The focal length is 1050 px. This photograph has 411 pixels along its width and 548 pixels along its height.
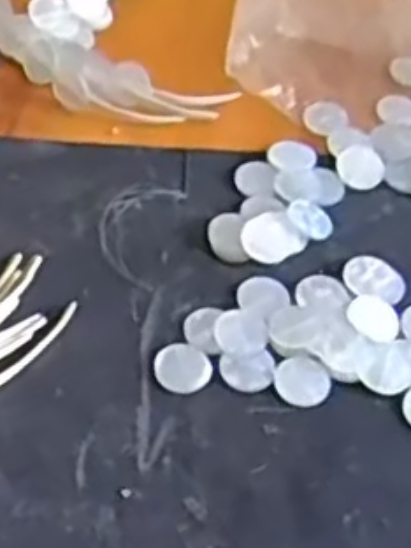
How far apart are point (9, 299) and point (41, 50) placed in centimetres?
16.7

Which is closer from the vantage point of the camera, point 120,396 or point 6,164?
point 120,396

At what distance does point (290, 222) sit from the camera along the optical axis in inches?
21.17

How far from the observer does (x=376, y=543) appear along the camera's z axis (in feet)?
1.455

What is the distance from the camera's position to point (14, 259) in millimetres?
514

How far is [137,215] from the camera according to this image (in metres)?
0.549

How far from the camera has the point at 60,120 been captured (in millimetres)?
584

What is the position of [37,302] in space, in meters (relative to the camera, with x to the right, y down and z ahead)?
(-0.080, 0.014, 0.499)

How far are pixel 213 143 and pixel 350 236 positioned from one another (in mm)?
95

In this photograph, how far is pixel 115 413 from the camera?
18.50 inches

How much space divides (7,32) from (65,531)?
0.302m

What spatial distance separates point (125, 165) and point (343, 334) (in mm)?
155

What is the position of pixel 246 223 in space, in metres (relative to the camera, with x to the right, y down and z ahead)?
(0.021, -0.025, 0.531)

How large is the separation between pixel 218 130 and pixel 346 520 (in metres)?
0.237

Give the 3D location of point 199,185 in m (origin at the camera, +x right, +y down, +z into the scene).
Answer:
(-0.003, -0.047, 0.559)

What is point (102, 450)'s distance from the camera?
18.00 inches

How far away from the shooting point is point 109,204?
54.6cm

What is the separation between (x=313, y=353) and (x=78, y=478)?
0.405 feet

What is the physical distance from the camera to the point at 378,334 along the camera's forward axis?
0.509 meters
